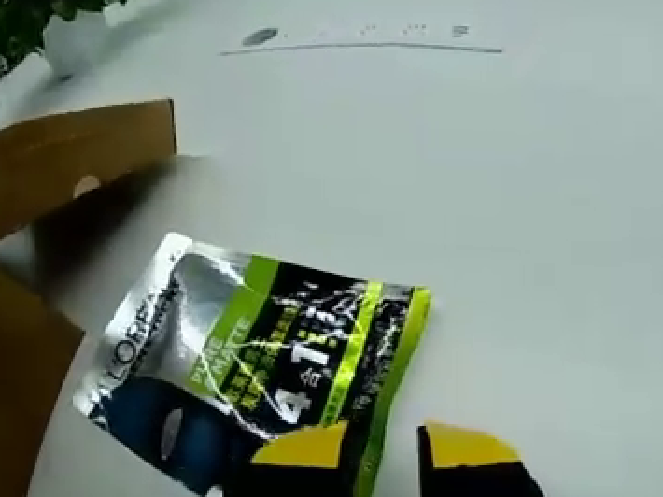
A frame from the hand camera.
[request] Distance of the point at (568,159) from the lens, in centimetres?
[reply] Approximately 19.2 centimetres.
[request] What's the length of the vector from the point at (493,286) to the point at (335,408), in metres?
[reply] They're about 0.086 metres apart.
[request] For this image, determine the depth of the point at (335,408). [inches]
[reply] It's about 5.9 inches away.
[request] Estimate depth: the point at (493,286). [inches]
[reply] The point at (493,286) sits about 6.4 inches away.
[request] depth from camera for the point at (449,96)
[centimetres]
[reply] It's about 24.6 centimetres away.
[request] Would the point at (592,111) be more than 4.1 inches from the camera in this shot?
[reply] yep
